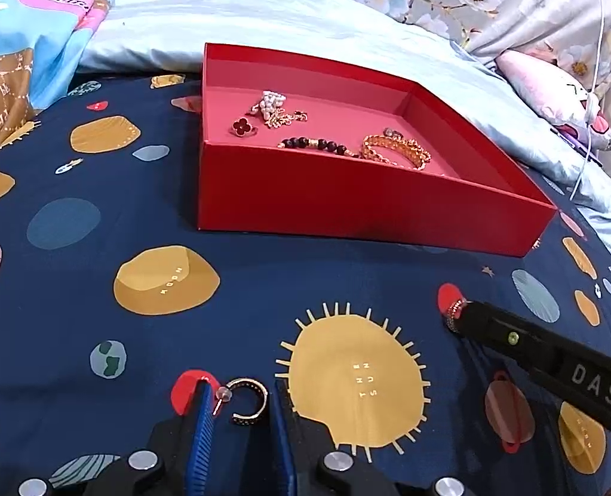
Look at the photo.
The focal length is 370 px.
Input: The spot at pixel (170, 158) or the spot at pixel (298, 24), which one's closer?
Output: spot at pixel (170, 158)
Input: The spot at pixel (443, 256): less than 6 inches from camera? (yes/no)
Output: No
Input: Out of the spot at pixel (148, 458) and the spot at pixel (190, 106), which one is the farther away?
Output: spot at pixel (190, 106)
